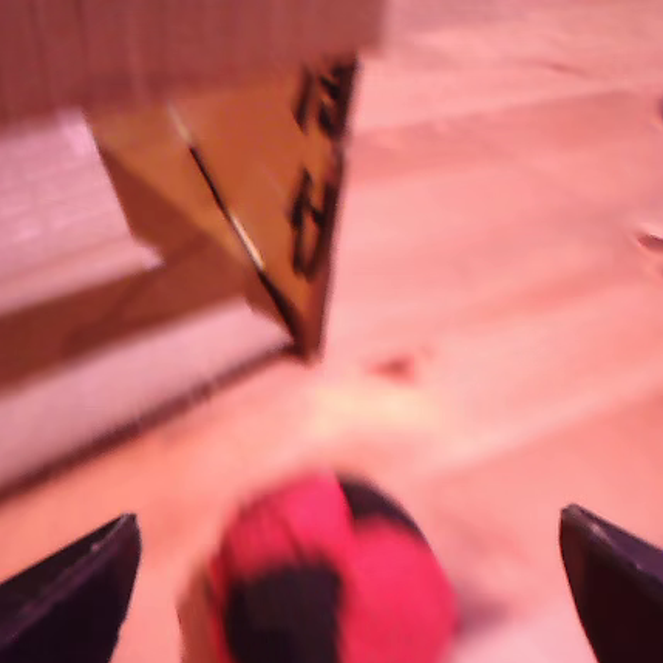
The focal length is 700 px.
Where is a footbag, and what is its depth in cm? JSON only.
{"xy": [325, 618], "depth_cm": 13.5}
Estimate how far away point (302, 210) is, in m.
0.199
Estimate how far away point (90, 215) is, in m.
0.207
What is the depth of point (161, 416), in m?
0.212
